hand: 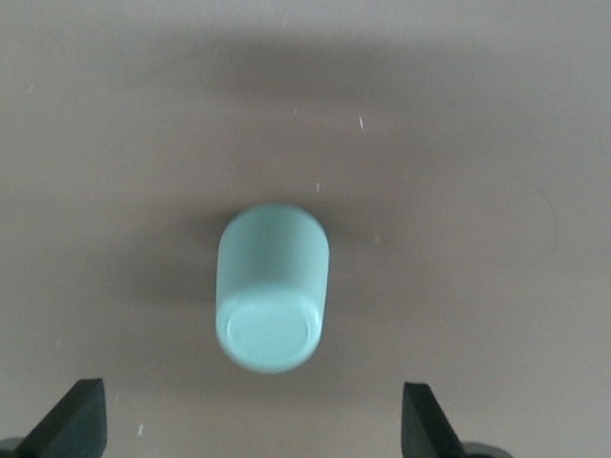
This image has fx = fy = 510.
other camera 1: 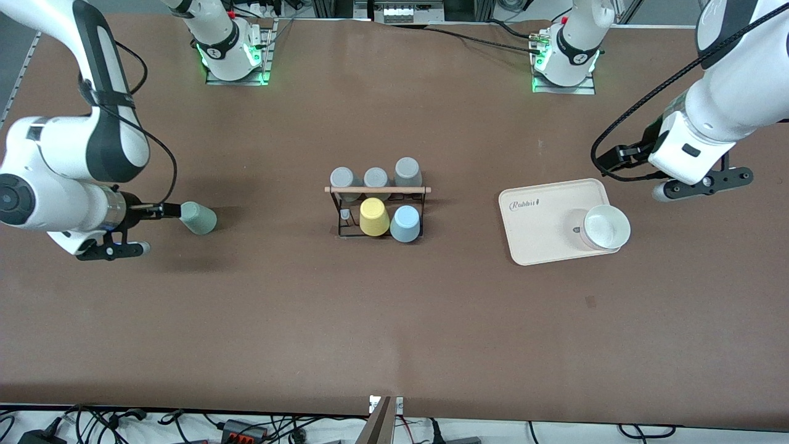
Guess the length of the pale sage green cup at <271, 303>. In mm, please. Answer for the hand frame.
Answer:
106 millimeters
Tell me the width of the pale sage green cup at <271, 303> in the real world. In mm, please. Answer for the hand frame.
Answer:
62 millimeters
